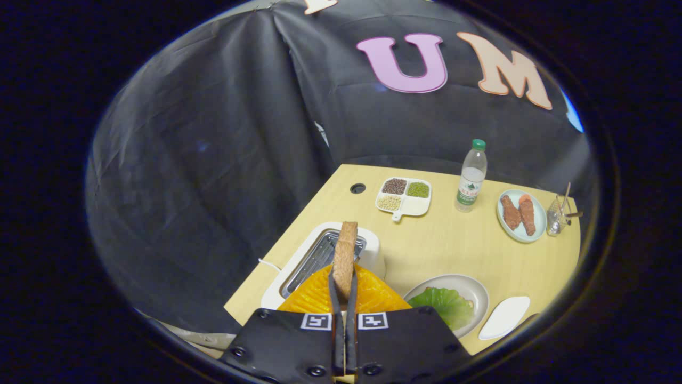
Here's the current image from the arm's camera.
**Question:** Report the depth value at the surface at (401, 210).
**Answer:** approximately 45.2 centimeters

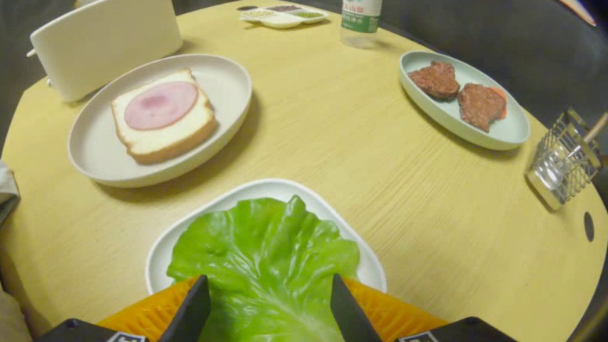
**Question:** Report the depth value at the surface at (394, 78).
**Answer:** approximately 32.3 centimeters

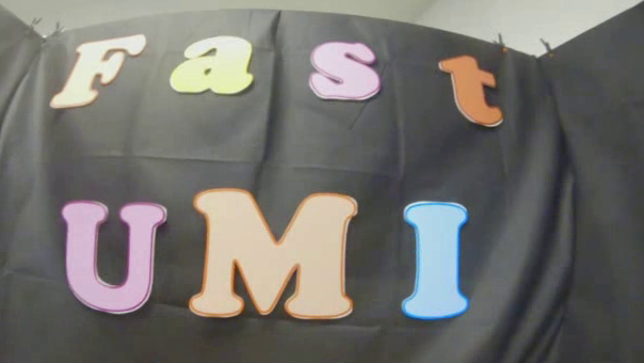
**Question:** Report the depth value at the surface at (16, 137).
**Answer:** approximately 72.7 centimeters

